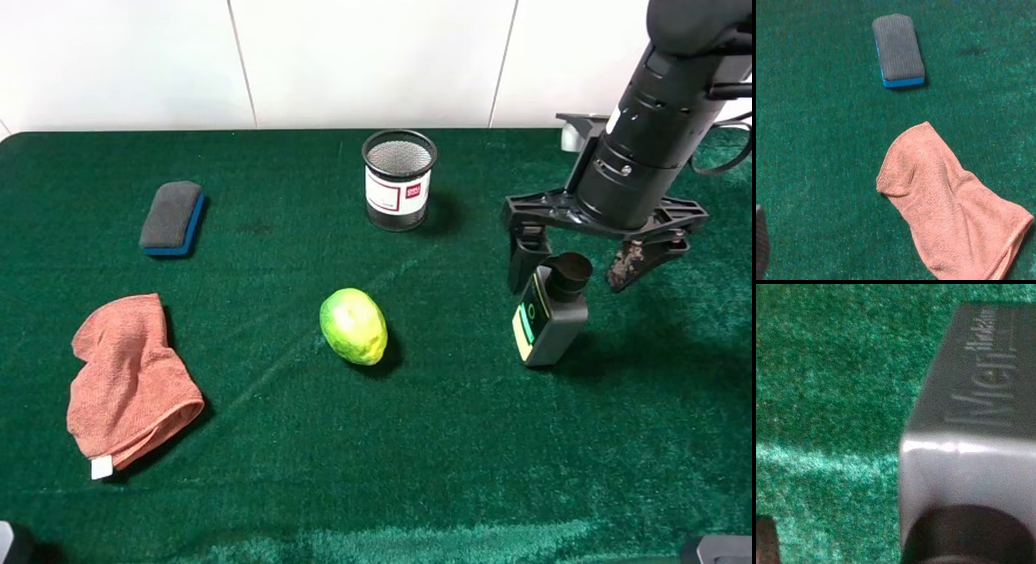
> Please tell me how far I should go up or down in the tool frame to center on the bottle at (984, 386). Report lengths in cm.
up: 3.2
> How far forward until the jaws are level with the bottle at (984, 386) in cm?
2.2
